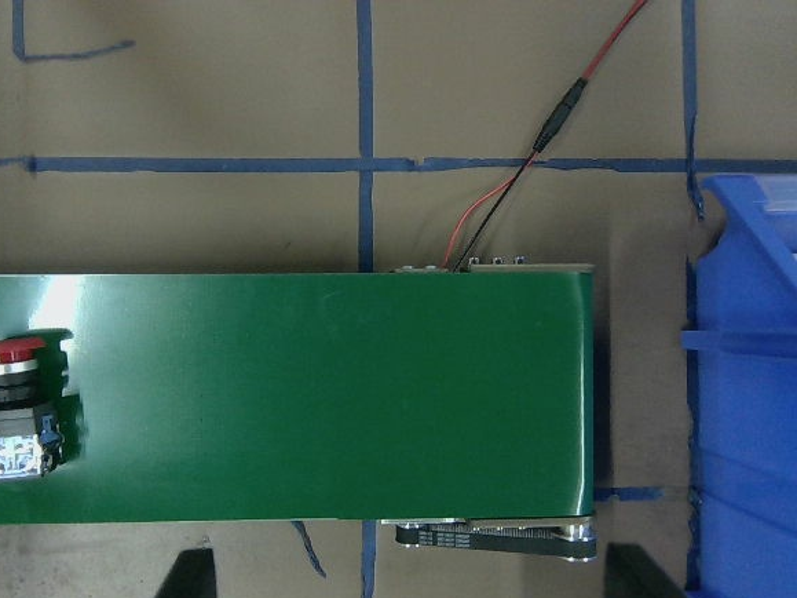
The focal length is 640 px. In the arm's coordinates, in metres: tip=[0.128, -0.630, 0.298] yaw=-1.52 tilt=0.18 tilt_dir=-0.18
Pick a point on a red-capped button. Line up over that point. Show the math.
Red-capped button: pixel (15, 350)
Going straight down, the gripper lands at: (366, 449)
Gap right in the image ≈ -0.203 m
Gap up in the image ≈ 0.063 m
Image right, in the arm's axes = (cos(yaw), sin(yaw)) = (cos(-1.52), sin(-1.52)) = (0.051, -0.999)
Image up, in the arm's axes = (-sin(yaw), cos(yaw)) = (0.999, 0.051)
Move = gap right × image right + gap up × image up = -0.203 × (0.051, -0.999) + 0.063 × (0.999, 0.051) = (0.053, 0.206) m
Target = tip + move = (0.128, -0.630) + (0.053, 0.206) = (0.181, -0.424) m
Distance to move = √(0.053² + 0.206²) = 0.213 m
Lined up already (within 0.02 m)? 0.213 ≥ 0.02, so no
